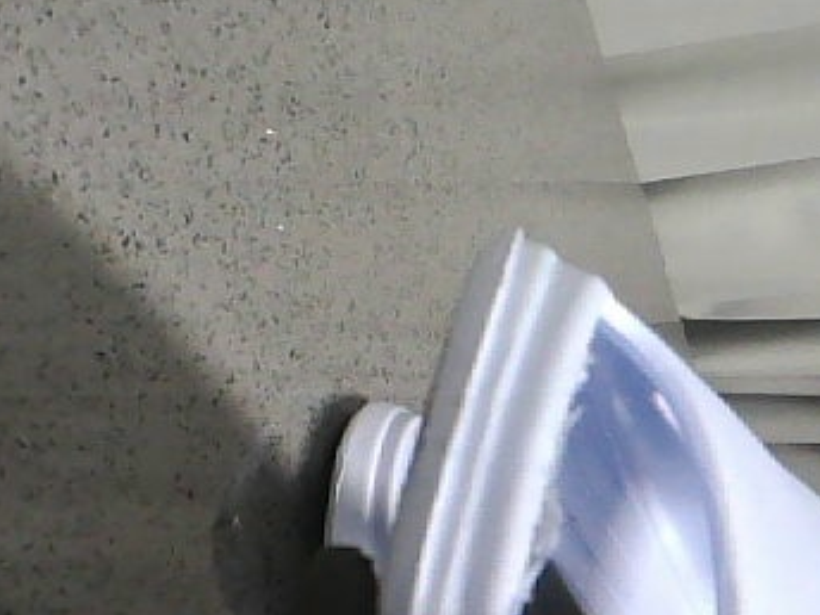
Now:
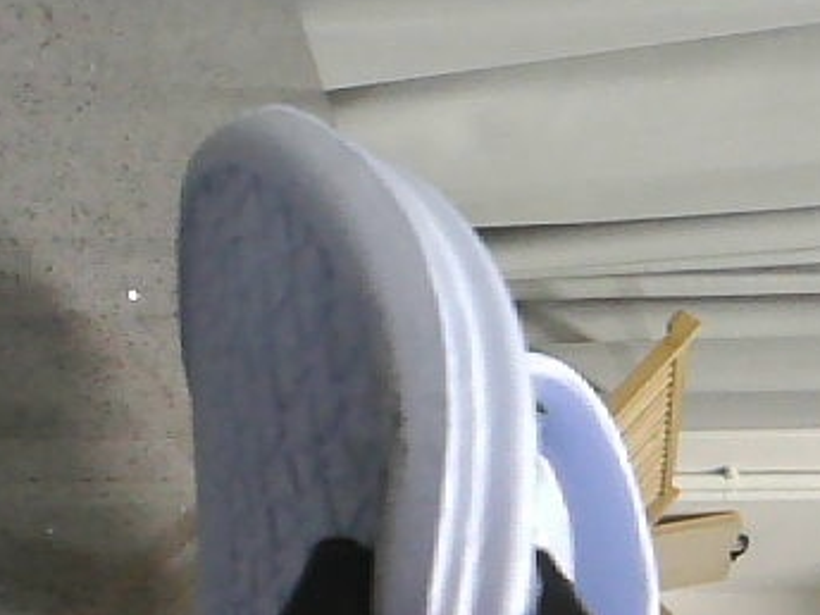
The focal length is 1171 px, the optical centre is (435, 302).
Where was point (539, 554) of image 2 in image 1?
moved
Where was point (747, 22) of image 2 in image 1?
out of view
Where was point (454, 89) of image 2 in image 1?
[775, 180]
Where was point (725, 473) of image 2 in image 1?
out of view
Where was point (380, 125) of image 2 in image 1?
[695, 217]
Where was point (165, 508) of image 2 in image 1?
hidden
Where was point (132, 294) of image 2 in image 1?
hidden
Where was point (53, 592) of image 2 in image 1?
out of view
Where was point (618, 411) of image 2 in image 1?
out of view
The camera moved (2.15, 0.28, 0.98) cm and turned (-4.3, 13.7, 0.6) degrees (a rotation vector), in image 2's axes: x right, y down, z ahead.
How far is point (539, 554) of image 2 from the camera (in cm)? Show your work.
Match in image 1: it moved, so can't triangulate
Depth by eye ≈ 11.1 cm
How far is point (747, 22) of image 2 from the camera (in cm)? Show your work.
Match in image 1: out of view, so can't triangulate
Depth by eye ≈ 72.2 cm
